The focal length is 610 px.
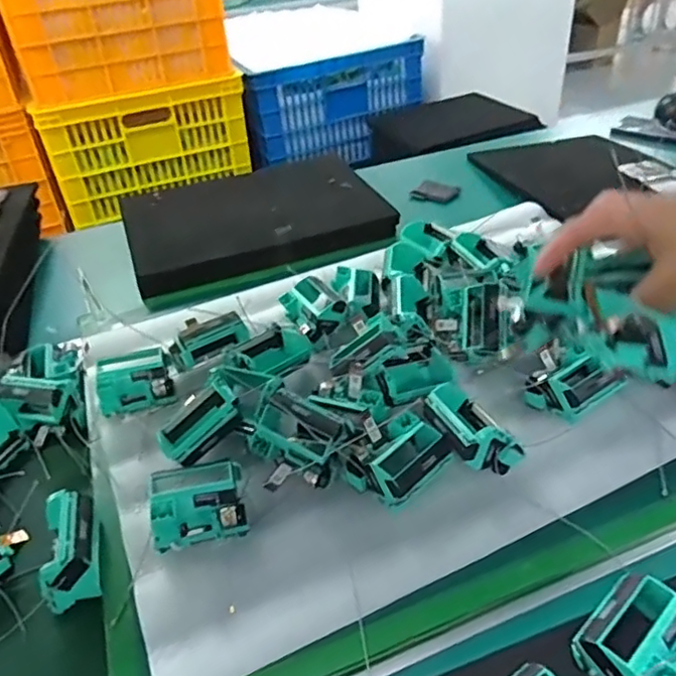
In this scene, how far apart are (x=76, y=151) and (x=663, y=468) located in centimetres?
136.1

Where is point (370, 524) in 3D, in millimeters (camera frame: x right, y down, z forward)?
(24, 139, 457)

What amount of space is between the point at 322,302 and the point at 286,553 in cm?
27.4

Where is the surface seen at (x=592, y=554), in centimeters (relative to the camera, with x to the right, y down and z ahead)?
(18.5, 15.8, 44.7)

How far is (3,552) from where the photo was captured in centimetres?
46.8

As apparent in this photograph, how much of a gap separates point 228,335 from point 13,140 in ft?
3.648

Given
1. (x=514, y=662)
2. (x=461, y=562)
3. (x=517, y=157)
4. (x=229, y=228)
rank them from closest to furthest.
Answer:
(x=514, y=662)
(x=461, y=562)
(x=229, y=228)
(x=517, y=157)

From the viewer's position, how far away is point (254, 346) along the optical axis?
0.619m

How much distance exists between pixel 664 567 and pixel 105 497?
437 millimetres

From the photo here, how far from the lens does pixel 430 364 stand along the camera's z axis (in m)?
0.585

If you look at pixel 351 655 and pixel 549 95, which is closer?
pixel 351 655

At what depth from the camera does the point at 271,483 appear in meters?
0.481

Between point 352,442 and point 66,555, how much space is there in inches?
8.75

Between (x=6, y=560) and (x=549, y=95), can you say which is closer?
(x=6, y=560)

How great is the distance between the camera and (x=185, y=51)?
1.402 metres

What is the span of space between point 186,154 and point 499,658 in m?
1.389

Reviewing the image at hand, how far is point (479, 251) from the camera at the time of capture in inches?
28.83

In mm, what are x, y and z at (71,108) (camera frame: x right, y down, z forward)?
(-593, -510, 1357)

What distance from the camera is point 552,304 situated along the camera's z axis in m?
0.426

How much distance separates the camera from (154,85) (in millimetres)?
1416

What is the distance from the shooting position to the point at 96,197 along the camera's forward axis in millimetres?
1490

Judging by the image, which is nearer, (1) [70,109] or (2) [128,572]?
(2) [128,572]

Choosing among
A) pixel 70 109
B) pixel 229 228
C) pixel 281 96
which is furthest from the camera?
pixel 281 96
